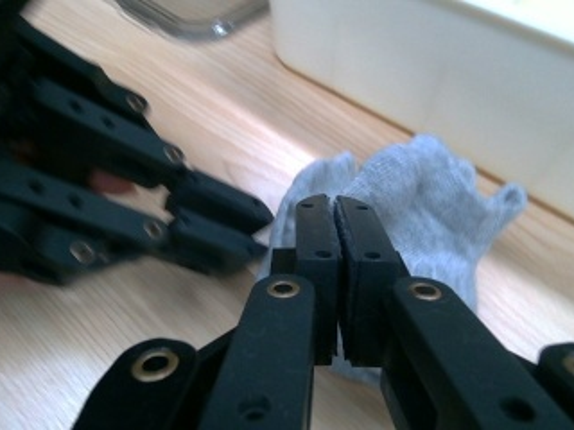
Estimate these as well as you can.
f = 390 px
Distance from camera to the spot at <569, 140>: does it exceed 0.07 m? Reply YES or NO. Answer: YES
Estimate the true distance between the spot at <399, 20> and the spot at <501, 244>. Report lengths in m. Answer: 0.107 m
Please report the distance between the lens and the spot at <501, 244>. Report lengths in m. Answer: 0.171 m
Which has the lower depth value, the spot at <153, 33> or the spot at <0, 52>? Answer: The spot at <0, 52>
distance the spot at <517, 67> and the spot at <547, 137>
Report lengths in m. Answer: 0.033 m
